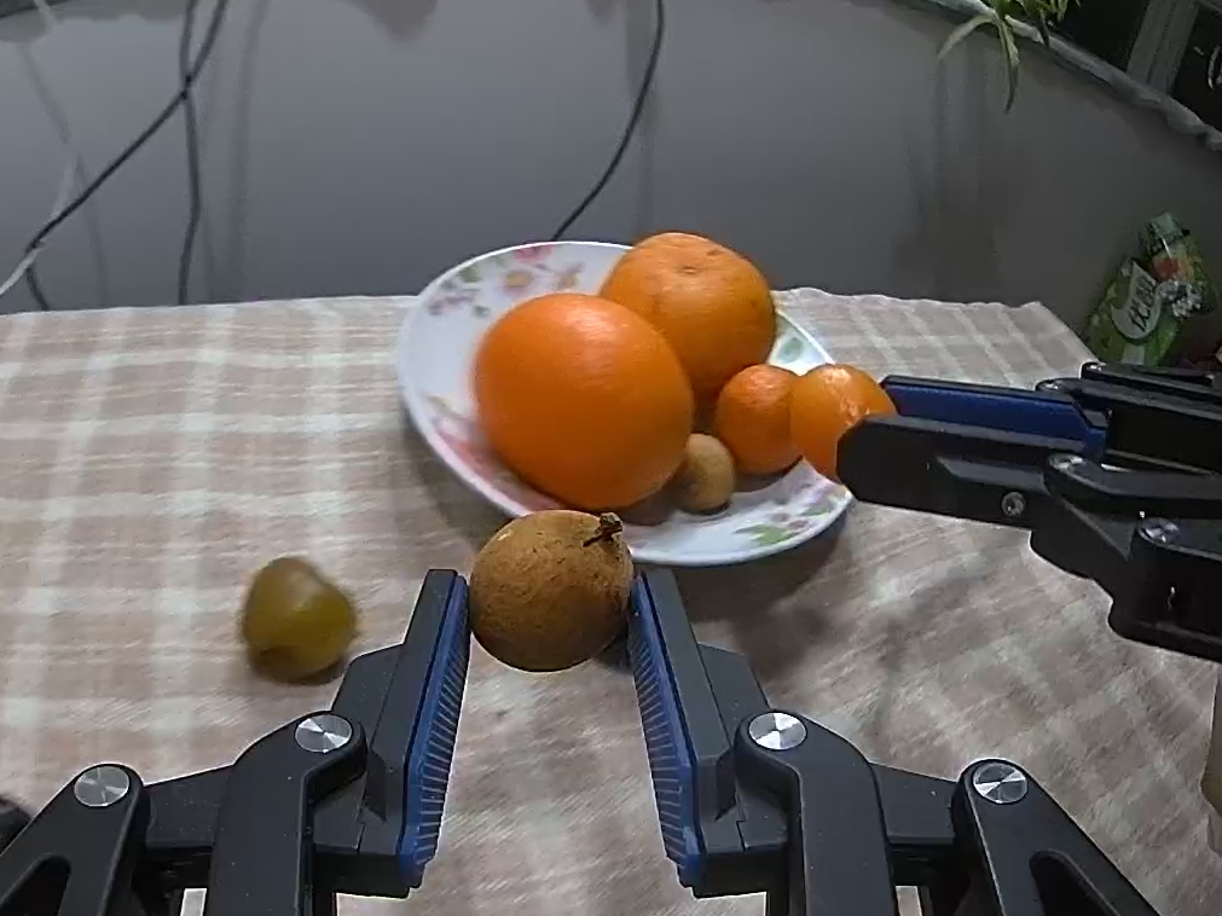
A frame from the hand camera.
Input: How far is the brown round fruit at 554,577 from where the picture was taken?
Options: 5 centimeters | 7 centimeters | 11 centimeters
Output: 11 centimeters
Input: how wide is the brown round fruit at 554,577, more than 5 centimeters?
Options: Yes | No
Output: No
